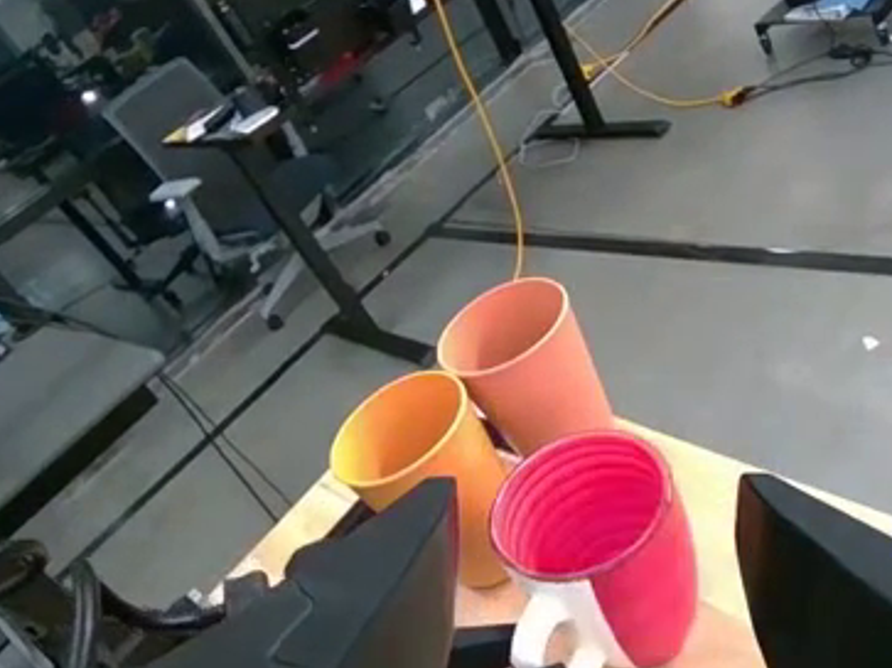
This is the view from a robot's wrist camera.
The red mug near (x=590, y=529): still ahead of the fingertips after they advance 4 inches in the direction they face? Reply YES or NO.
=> YES.
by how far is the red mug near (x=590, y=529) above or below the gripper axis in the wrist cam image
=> 5.3 inches down.
